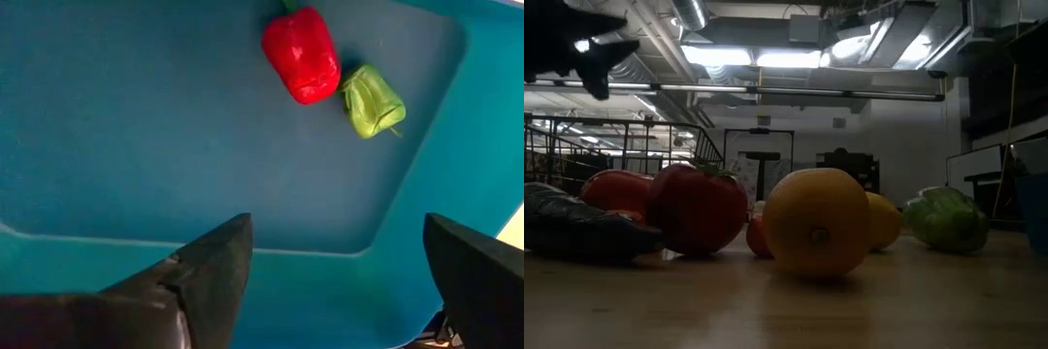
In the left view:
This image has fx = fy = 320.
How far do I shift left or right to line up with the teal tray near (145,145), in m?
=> Left by 0.101 meters
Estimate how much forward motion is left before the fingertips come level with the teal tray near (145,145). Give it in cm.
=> 7.2 centimeters
